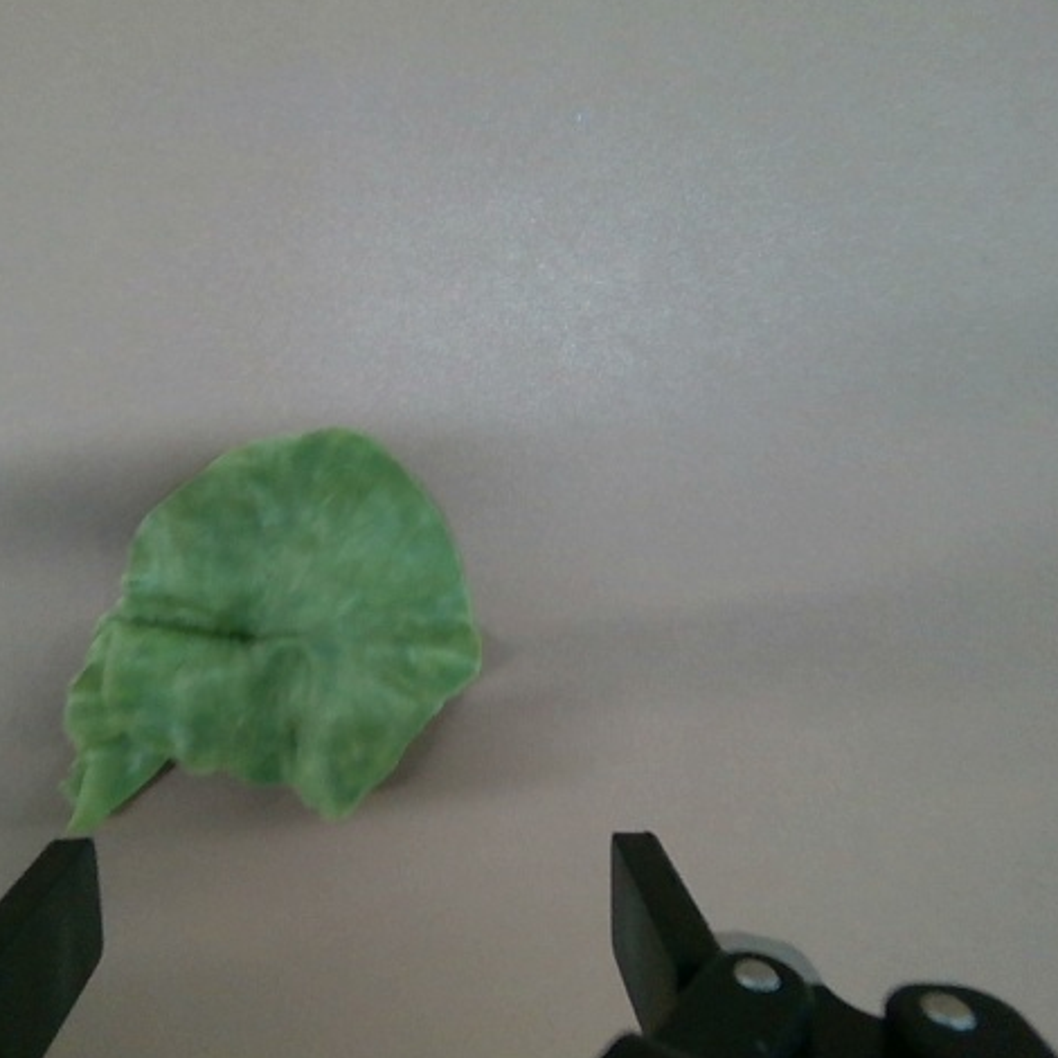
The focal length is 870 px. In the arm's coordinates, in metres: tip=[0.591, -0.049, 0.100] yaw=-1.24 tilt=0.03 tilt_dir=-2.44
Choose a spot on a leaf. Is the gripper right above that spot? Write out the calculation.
Leaf: pixel (287, 633)
Where the gripper would land: (371, 682)
Error right in the picture ~ -0.024 m
Error up in the picture ~ 0.016 m
Picture right, in the arm's axes = (cos(yaw), sin(yaw)) = (cos(-1.24), sin(-1.24)) = (0.325, -0.946)
Picture up, in the arm's axes = (-sin(yaw), cos(yaw)) = (0.946, 0.325)
Move = error right * picture right + error up * picture up = -0.024 * (0.325, -0.946) + 0.016 * (0.946, 0.325) = (0.007, 0.028) m
Target = tip + move = (0.591, -0.049) + (0.007, 0.028) = (0.598, -0.021) m
Length of the move = sqrt(0.007**2 + 0.028**2) = 0.029 m
Lined up (within 0.02 m)? 0.029 >= 0.02, so no
